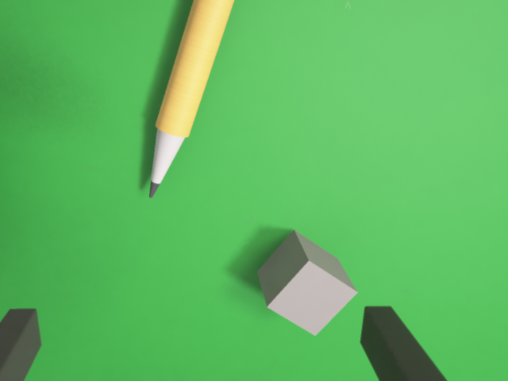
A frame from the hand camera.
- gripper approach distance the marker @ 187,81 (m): 0.117
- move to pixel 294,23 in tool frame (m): 0.044 to the right, 0.069 up, 0.134 forward
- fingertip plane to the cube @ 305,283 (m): 0.109
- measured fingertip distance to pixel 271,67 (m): 0.148
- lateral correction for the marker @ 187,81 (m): 0.006 to the left
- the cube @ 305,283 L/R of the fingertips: right
